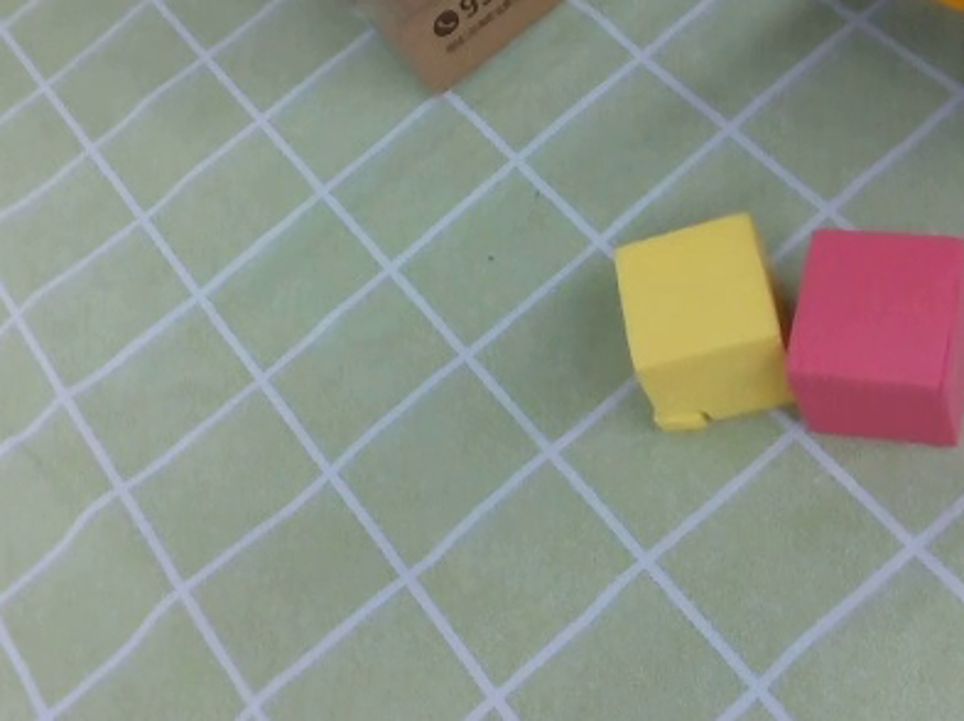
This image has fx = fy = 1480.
If things can only be pushed rightward in the camera's view, which of the pink block seen at <884, 315> or the yellow cube seen at <705, 332> should be pushed to widen the gap between them?
Answer:
the pink block
To get the pink block seen at <884, 315> centred in the shot as soon as possible, should the camera turn left or right?
Answer:
right
